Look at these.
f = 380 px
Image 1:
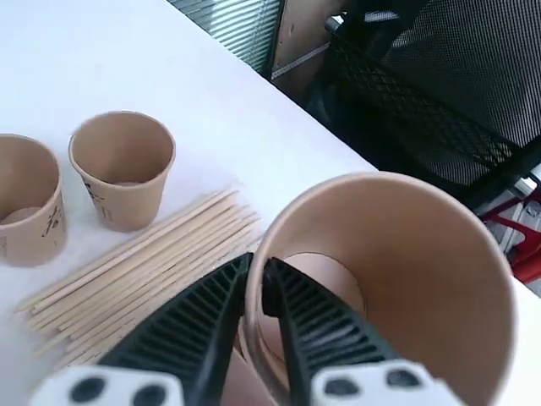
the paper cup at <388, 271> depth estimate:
19 cm.
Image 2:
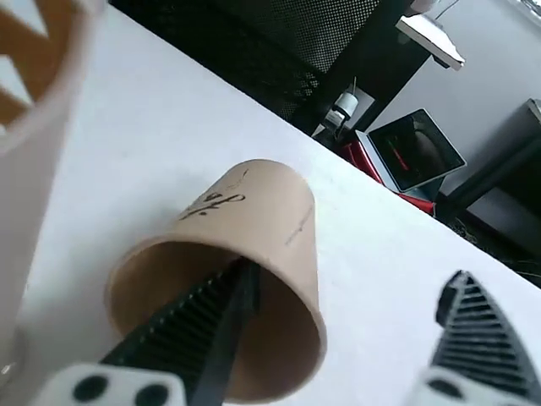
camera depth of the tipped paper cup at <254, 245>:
11 cm.
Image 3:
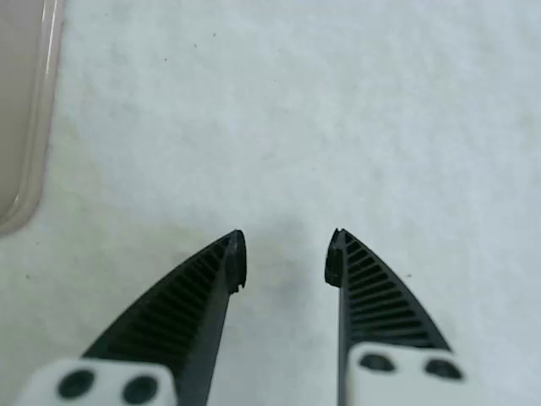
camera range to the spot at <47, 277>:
18 cm.
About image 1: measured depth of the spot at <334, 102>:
81 cm.
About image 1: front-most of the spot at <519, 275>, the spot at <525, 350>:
The spot at <525, 350>.
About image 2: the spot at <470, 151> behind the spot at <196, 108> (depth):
162 cm.
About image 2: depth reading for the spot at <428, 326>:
24 cm.
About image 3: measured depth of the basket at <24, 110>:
18 cm.
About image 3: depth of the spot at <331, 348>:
19 cm.
